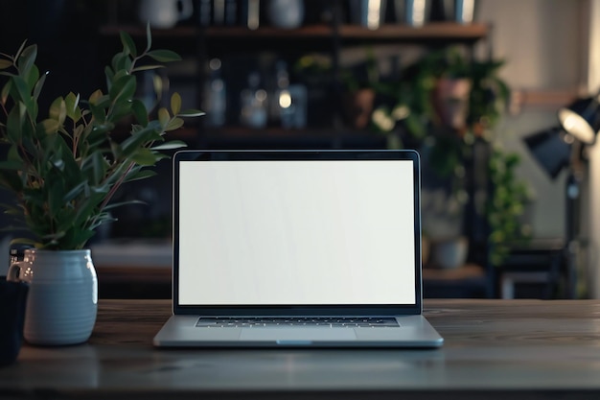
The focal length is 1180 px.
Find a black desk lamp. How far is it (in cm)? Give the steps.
Position in the image: (571, 159)
Opposite edges: (569, 295), (573, 102)
Span in the image = sqrt((573 - 569)^2 + (295 - 102)^2) = 193 px
Physical span: about 52.7 cm
Distance = focal length * physical span / span in the image = 1180 * 52.7 / 193 = 322.2 cm
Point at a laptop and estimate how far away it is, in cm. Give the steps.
Position in the image: (297, 250)
Opposite edges: (173, 250), (418, 253)
Span in the image = sqrt((418 - 173)^2 + (253 - 250)^2) = 245 px
Physical span: about 37.2 cm
Distance = focal length * physical span / span in the image = 1180 * 37.2 / 245 = 179.2 cm
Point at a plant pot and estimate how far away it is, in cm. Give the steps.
Position in the image: (57, 295)
Opposite edges: (51, 250), (64, 344)
Span in the image = sqrt((64 - 51)^2 + (344 - 250)^2) = 95 px
Physical span: about 13.2 cm
Distance = focal length * physical span / span in the image = 1180 * 13.2 / 95 = 164.0 cm
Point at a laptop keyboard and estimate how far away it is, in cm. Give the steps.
Position in the image: (295, 322)
Opposite edges: (197, 322), (399, 324)
Span in the image = sqrt((399 - 197)^2 + (324 - 322)^2) = 202 px
Physical span: about 29.6 cm
Distance = focal length * physical span / span in the image = 1180 * 29.6 / 202 = 172.9 cm
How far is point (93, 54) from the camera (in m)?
3.46
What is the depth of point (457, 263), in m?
3.37
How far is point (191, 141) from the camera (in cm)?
351.1
